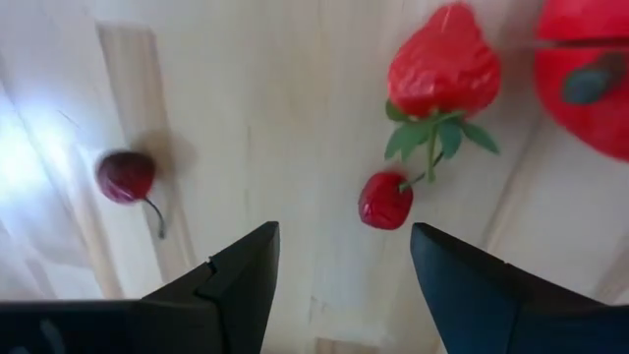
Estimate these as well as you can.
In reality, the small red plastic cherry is 2.0 centimeters wide.
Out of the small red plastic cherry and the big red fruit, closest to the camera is the big red fruit.
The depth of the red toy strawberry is 8.5 centimeters.
